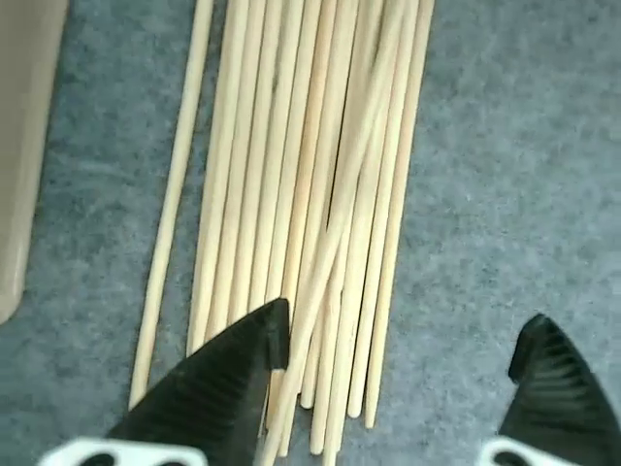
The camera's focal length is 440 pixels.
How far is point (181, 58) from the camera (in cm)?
16.7
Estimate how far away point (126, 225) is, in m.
0.172
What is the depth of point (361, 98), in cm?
17.4
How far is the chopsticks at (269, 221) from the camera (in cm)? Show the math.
Physical size ≈ 8.1 cm
Opposite edges: (200, 212), (397, 239)
Apparent size = √((397 − 200)² + (239 − 212)²) = 199 px
Depth = focal length × physical size ÷ apparent size = 440 × 8.1 ÷ 199 = 17.9 cm
